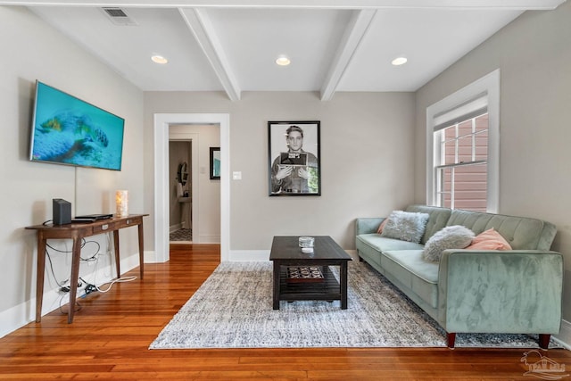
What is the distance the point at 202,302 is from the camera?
8.04ft

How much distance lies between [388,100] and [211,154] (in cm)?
335

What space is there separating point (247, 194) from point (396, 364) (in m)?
2.84

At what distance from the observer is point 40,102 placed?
2.09m

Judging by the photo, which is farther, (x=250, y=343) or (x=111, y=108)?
(x=111, y=108)

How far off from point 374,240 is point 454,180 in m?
1.25

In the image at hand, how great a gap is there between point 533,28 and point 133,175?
4.55 meters

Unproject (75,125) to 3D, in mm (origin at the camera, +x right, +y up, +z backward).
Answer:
(-2010, 623, -2473)

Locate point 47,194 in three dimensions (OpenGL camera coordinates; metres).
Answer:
(-2.11, -0.03, -2.29)

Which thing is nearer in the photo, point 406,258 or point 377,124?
point 406,258

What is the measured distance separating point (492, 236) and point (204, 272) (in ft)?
10.2

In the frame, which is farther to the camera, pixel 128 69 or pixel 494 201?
pixel 128 69

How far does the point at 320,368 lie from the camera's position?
1.57m

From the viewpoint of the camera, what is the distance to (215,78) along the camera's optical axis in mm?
3418

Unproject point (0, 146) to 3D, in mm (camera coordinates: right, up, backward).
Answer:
(-2106, 323, -1909)

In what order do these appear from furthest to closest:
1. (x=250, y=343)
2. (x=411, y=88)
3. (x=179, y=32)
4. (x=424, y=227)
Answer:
(x=411, y=88) → (x=424, y=227) → (x=179, y=32) → (x=250, y=343)

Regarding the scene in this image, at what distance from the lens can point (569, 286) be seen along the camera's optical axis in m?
1.81

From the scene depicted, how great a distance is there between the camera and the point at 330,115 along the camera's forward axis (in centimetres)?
393

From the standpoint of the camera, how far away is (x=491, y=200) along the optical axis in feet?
8.20

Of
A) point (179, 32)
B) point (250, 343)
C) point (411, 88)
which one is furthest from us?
point (411, 88)

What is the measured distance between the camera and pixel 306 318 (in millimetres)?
2137

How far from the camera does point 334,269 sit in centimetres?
331

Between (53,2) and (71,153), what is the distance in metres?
1.23
